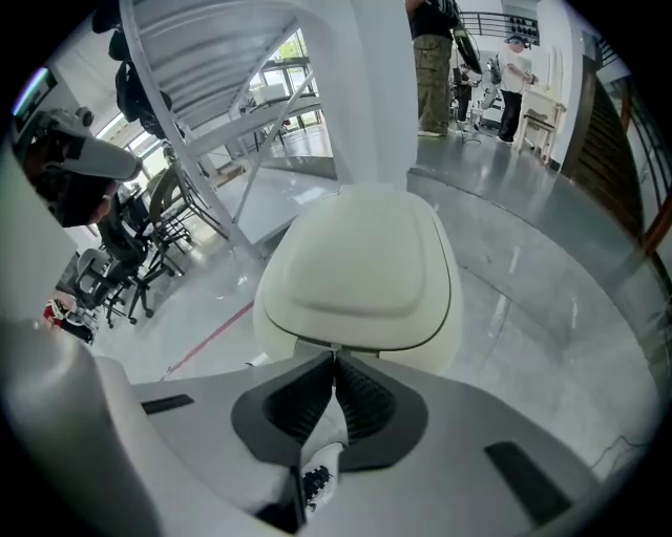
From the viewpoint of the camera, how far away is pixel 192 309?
728mm

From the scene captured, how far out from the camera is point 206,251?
107.9 centimetres

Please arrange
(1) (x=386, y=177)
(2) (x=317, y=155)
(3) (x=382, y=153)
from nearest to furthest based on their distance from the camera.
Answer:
(3) (x=382, y=153) → (1) (x=386, y=177) → (2) (x=317, y=155)

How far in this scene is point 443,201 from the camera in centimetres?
47.4

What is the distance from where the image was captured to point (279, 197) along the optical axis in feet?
2.792

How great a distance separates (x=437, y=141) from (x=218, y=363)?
1867mm

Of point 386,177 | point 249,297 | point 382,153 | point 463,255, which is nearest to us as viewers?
point 382,153

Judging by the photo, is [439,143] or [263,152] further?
[439,143]

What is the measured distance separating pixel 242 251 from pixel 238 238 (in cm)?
51.2

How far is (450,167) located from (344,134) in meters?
0.472

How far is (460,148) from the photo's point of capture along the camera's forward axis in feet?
2.329

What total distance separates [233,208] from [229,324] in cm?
78.7

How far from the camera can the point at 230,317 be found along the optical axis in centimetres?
65.8

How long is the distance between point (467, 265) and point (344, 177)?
0.607 metres

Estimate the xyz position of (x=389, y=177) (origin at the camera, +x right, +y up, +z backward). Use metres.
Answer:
(0.177, 0.312, -0.471)

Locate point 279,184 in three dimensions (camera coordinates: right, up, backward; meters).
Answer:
(-0.401, 0.617, -1.008)

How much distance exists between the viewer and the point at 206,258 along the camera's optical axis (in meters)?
1.014

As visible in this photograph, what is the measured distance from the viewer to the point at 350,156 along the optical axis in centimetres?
46.1

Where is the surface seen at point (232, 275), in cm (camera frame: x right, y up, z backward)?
(-60.9, -2.9, -83.2)

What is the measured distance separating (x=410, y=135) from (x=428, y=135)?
1062 mm

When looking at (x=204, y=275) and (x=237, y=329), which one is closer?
(x=237, y=329)

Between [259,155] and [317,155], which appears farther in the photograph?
[317,155]

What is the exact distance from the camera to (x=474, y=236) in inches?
17.74
